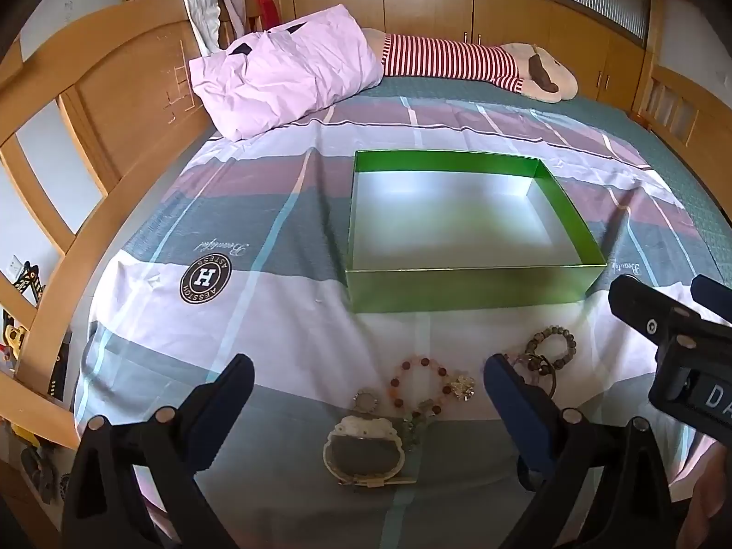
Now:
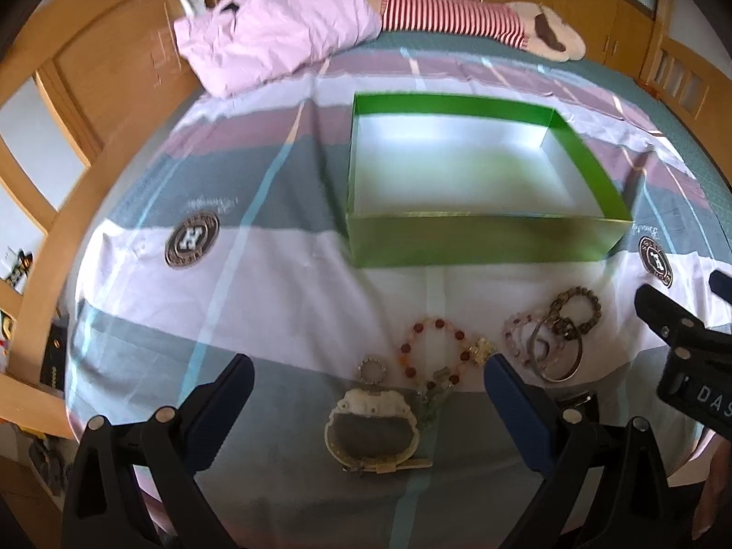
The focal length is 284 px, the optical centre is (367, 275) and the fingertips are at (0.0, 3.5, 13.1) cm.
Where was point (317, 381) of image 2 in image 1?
[318, 409]
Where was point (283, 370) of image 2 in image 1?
[289, 399]
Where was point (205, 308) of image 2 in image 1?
[218, 342]
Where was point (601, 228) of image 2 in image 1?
[578, 272]
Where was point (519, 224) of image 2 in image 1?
[500, 274]
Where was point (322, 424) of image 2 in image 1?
[321, 445]
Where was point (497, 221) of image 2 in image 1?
[481, 273]
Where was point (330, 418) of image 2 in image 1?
[328, 439]
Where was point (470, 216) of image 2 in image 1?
[456, 269]
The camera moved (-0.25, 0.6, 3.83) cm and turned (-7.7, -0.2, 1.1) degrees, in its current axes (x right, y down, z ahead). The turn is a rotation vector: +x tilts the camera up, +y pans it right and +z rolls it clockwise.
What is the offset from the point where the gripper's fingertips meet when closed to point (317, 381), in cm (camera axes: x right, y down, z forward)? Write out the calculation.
Match in image 1: (318, 409)
Lens distortion: too large to triangulate
Depth by eye: about 20.7 cm
Right of the camera: about -3.9 cm
Down from the camera: about 8.2 cm
Offset = (right, down, depth) - fingertips = (-3.9, 8.2, 20.7) - (0.0, 3.5, 13.1) = (-3.9, 4.7, 7.6) cm
Would the fingertips close on that exact spot? no
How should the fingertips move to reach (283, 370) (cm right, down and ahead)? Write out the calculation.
Match in image 1: (289, 399)
Lens distortion: too large to triangulate
Depth by eye: about 21.3 cm
Right of the camera: about -6.8 cm
Down from the camera: about 7.6 cm
Offset = (right, down, depth) - fingertips = (-6.8, 7.6, 21.3) - (0.0, 3.5, 13.1) = (-6.8, 4.1, 8.2) cm
Would the fingertips close on that exact spot? no
